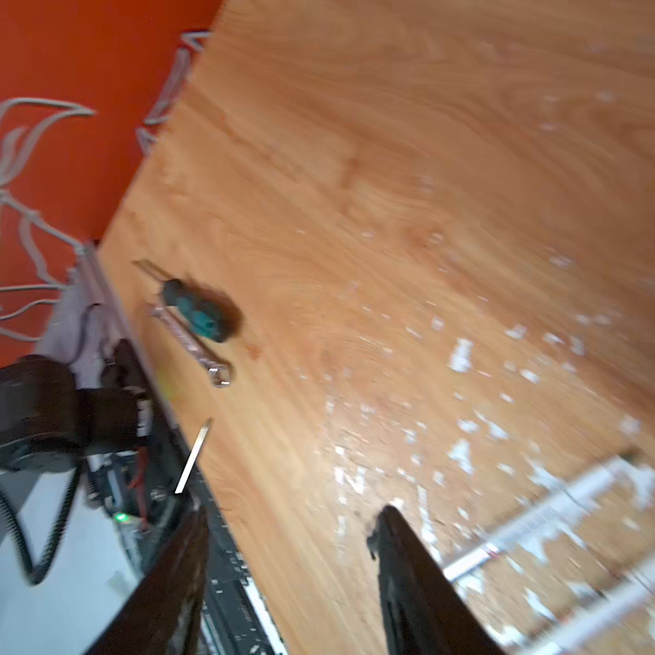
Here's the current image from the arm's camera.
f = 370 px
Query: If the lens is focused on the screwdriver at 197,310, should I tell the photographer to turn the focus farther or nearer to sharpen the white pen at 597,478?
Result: nearer
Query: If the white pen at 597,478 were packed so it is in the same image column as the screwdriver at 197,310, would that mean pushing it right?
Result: no
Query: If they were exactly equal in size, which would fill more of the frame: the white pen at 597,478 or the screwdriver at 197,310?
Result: the white pen
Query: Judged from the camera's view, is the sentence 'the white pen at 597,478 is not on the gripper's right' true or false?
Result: false
